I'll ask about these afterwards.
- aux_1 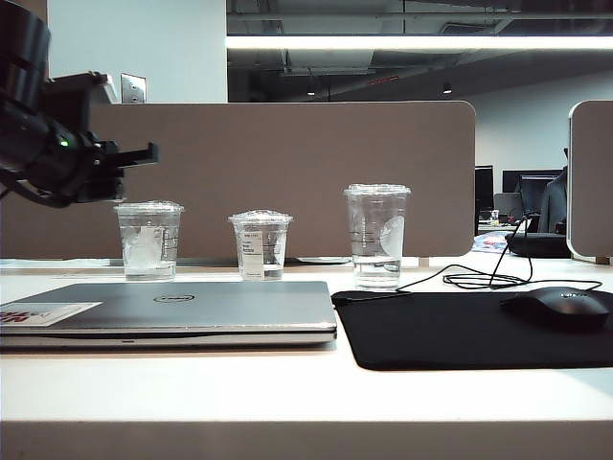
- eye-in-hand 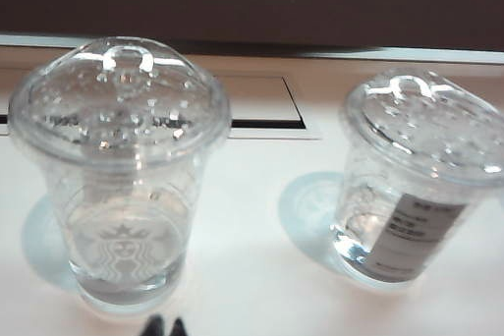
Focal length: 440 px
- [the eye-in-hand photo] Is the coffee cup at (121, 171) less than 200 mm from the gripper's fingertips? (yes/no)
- Yes
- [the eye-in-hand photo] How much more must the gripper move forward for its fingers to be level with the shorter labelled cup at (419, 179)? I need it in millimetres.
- 120 mm
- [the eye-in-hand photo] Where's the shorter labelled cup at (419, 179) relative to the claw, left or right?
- Right
